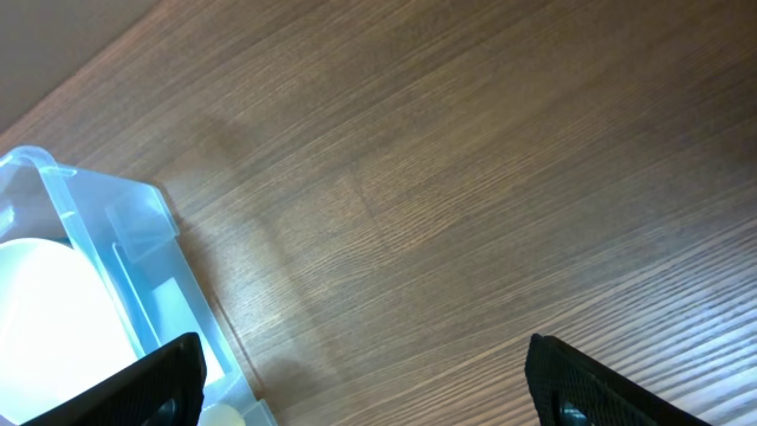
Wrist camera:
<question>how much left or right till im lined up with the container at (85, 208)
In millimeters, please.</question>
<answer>243 millimeters left to line up with the container at (85, 208).</answer>
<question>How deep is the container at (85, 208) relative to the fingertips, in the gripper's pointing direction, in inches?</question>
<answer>8.5 inches in the pointing direction.</answer>
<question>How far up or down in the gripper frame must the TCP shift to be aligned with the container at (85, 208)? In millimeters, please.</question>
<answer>The up/down offset of the container at (85, 208) from the tool axis, in the end effector's frame, is 58 millimeters down.</answer>
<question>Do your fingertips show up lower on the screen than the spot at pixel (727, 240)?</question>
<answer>Yes.</answer>
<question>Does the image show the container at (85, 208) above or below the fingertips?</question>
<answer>In the image, the container at (85, 208) is above the fingertips.</answer>
